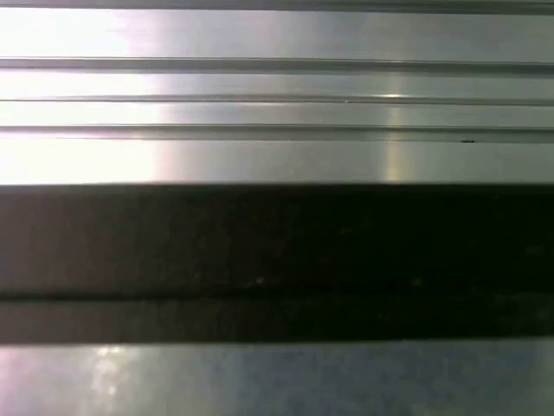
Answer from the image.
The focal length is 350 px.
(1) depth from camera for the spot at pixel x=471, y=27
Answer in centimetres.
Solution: roughly 20.5 cm
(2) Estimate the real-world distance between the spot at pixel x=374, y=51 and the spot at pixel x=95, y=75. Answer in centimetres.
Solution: roughly 16.6 cm
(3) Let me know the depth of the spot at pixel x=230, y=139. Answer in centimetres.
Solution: roughly 20.4 cm
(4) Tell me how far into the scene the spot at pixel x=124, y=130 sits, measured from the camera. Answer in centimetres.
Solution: roughly 20.2 cm
